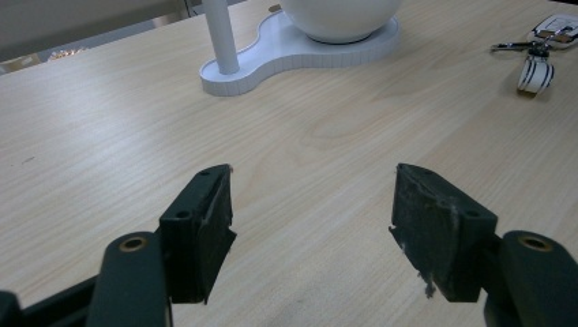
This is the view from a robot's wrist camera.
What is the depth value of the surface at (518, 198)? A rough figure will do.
18 cm.

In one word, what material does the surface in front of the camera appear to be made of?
Wood

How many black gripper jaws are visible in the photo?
Two jaws

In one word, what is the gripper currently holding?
Nothing

